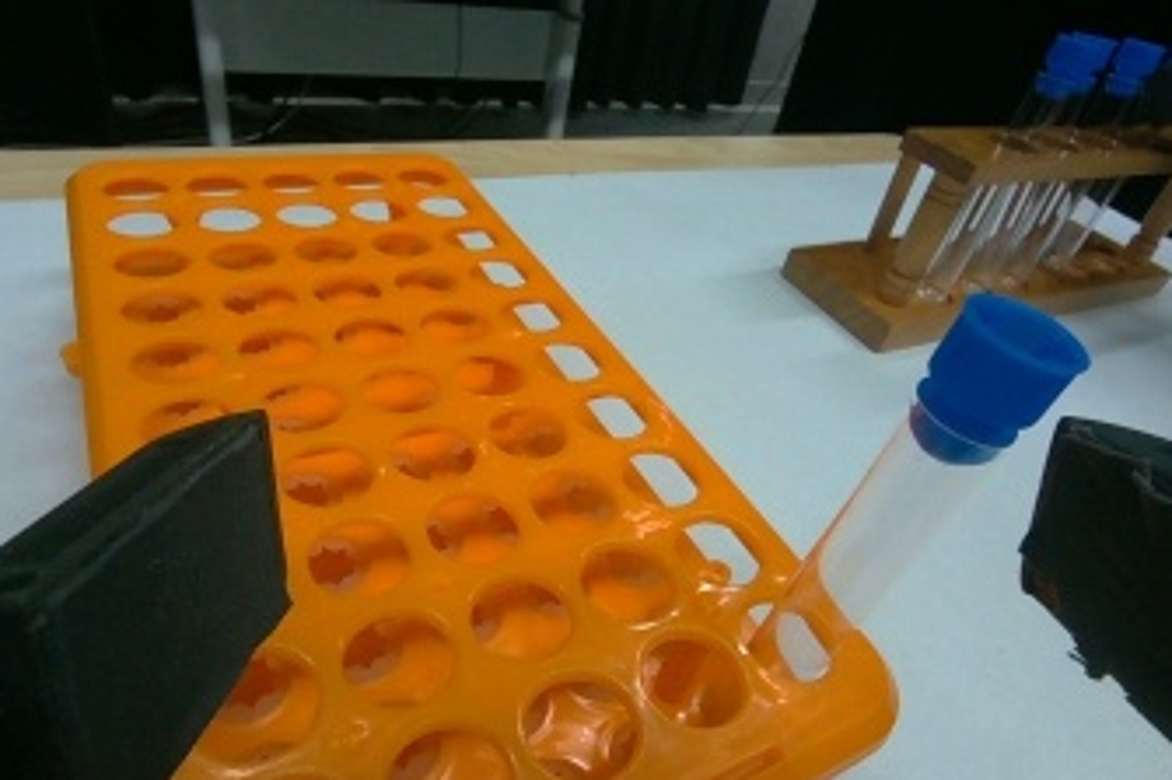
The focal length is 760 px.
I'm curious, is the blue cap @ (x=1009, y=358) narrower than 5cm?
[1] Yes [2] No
1

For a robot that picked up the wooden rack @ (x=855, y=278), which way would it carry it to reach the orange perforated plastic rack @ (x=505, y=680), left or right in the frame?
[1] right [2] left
2

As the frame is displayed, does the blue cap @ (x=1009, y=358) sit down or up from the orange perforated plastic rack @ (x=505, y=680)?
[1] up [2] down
1

